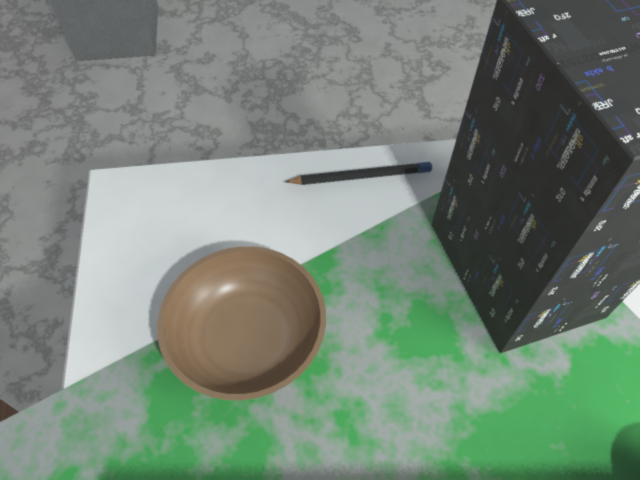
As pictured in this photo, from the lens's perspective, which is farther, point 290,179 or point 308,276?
point 290,179

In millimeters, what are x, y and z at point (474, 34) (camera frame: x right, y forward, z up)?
(387, 1469, 515)

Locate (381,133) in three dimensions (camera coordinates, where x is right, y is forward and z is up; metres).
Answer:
(0.135, 1.286, 0.233)

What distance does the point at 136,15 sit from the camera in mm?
1319

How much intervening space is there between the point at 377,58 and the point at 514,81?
4.078ft

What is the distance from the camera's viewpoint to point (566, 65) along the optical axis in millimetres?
207

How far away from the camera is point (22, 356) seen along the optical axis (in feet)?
3.29

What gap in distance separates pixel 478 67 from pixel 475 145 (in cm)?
3.8

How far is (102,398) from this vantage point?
0.999ft

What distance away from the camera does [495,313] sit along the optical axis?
310 millimetres

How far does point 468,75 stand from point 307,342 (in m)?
1.22

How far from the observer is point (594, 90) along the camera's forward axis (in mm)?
200

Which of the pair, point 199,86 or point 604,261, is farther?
point 199,86

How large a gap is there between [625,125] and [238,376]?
0.698 ft

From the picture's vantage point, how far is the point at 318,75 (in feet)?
4.54

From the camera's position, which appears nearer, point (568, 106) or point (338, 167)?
point (568, 106)

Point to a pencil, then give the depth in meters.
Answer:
(362,173), 0.380 meters

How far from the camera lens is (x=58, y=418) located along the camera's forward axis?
0.30 metres
